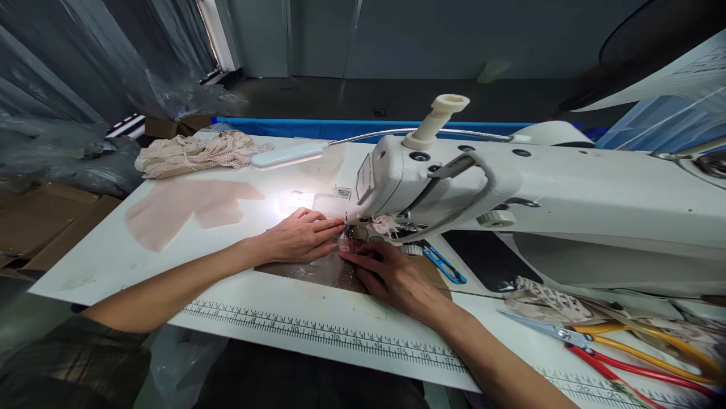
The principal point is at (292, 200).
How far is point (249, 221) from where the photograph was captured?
1.078ft

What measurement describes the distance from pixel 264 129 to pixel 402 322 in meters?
0.675

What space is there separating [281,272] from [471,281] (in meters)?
0.278

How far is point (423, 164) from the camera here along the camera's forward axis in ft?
0.380

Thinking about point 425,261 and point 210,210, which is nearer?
point 425,261

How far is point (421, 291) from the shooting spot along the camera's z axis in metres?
0.207

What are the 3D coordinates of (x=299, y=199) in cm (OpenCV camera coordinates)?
(1.4, -0.2, 35.6)

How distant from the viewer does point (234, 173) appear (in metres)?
0.404

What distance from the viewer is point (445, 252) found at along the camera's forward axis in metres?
0.283

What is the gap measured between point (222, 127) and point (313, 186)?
444 mm

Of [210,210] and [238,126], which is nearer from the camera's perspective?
[210,210]

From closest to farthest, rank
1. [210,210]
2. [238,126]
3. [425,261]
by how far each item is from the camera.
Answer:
[425,261] < [210,210] < [238,126]

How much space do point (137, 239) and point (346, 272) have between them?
361mm

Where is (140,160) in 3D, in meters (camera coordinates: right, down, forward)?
(-0.305, -0.107, 0.356)

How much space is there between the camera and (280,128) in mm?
584

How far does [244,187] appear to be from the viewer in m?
0.380

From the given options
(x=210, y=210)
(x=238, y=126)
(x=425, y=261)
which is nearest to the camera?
(x=425, y=261)

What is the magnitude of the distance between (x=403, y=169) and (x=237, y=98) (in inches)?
93.79

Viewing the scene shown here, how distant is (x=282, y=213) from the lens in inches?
13.27

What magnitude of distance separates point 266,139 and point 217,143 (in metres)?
0.147

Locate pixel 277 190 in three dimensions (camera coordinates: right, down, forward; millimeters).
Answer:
(-32, -28, 373)

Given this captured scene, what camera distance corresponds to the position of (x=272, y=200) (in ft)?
1.170
